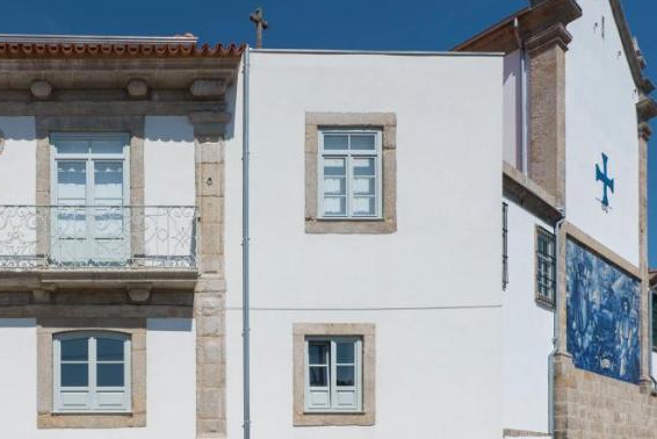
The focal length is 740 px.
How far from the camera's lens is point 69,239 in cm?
1100

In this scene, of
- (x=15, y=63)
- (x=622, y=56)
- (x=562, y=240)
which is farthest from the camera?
(x=622, y=56)

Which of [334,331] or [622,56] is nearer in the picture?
[334,331]

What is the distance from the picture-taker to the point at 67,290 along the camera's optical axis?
10746 millimetres

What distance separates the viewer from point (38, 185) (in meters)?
11.1

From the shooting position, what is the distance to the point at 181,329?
11.2 meters

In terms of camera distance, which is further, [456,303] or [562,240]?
[562,240]

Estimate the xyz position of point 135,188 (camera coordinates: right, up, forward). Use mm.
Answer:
(-3037, 497, 11469)

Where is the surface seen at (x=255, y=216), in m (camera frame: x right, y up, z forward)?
(-1.17, 0.04, 11.81)

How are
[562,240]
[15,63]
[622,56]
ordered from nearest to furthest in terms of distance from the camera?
[15,63] < [562,240] < [622,56]

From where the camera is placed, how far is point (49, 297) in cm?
1067

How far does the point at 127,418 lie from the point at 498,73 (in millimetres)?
8052

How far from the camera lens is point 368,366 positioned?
1176 cm

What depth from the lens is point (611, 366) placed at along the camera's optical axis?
71.8 ft

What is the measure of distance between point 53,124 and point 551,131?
1280 centimetres

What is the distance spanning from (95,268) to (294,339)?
327 centimetres

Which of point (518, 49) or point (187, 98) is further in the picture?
point (518, 49)

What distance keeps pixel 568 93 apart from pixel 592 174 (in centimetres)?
262

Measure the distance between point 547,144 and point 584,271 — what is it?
3486 mm

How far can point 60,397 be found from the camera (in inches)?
417

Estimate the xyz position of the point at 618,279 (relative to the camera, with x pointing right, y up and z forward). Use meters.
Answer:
(7.95, -1.84, 23.10)

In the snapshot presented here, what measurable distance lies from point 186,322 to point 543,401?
34.0 ft

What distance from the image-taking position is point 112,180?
11.5 metres
